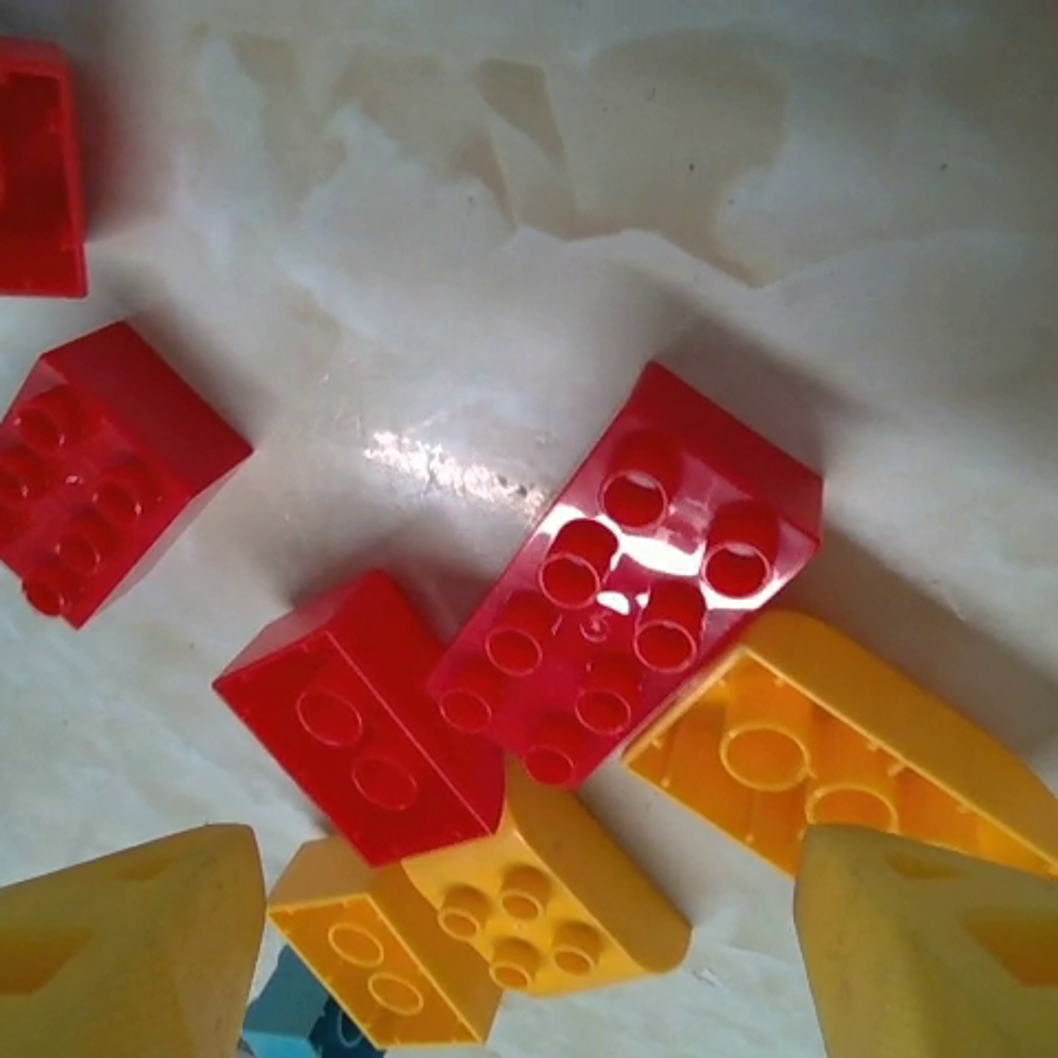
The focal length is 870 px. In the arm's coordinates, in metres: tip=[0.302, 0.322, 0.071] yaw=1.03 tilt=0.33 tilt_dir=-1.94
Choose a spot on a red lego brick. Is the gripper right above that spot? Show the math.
Red lego brick: at (684, 523)
Where the gripper would land: (618, 647)
Offset right in the image ≈ 0.009 m
Offset up in the image ≈ 0.023 m
Image right, in the arm's axes = (cos(yaw), sin(yaw)) = (cos(1.03), sin(1.03)) = (0.515, 0.857)
Image up, in the arm's axes = (-sin(yaw), cos(yaw)) = (-0.857, 0.515)
Move = offset right × image right + offset up × image up = 0.009 × (0.515, 0.857) + 0.023 × (-0.857, 0.515) = (-0.015, 0.020) m
Target = tip + move = (0.302, 0.322) + (-0.015, 0.020) = (0.287, 0.342) m
Length of the move = √((-0.015)² + 0.020²) = 0.025 m
Lined up (within 0.02 m)? 0.025 ≥ 0.02, so no
